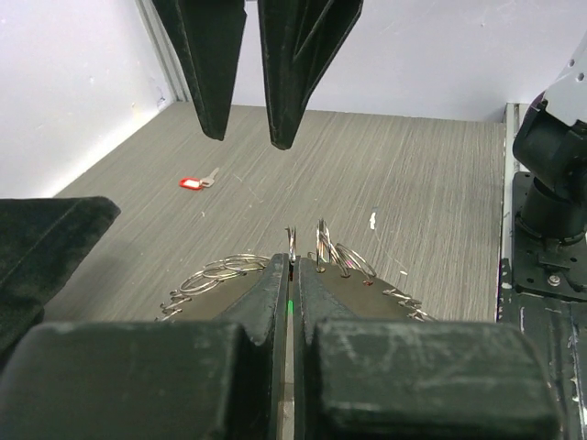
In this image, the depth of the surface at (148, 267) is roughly 476 mm.
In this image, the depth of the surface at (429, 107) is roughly 688 mm.
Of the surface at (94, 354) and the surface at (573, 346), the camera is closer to the surface at (94, 354).
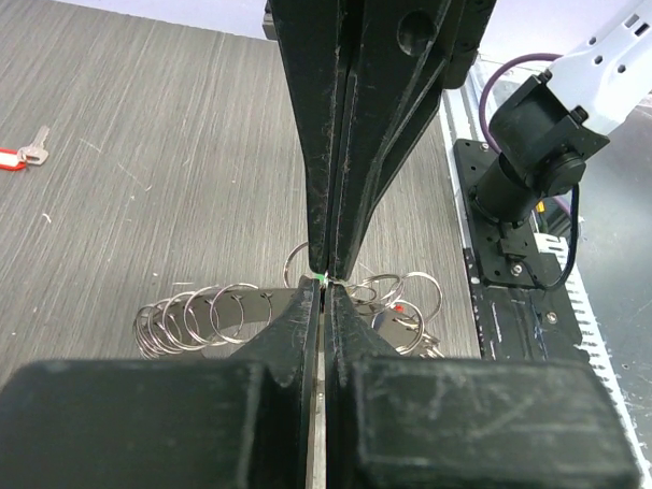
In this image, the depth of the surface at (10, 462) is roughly 29 mm.
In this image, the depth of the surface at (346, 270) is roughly 138 mm.
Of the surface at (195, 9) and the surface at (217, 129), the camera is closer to the surface at (217, 129).
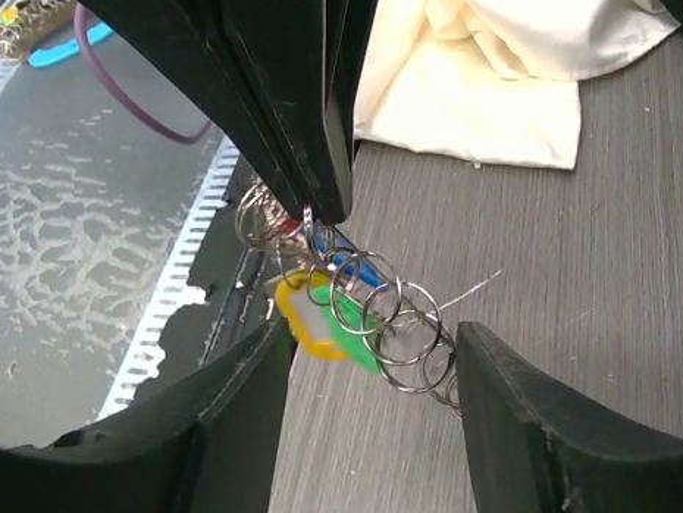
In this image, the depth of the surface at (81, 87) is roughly 649 mm.
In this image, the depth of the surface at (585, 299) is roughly 345 mm.
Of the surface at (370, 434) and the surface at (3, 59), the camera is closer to the surface at (370, 434).
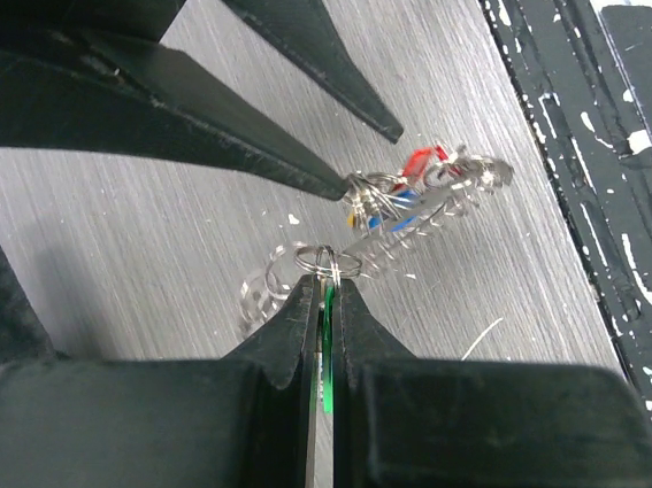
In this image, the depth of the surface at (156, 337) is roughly 441 mm.
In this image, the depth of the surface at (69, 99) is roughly 86 mm.
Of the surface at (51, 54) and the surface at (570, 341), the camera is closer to the surface at (51, 54).
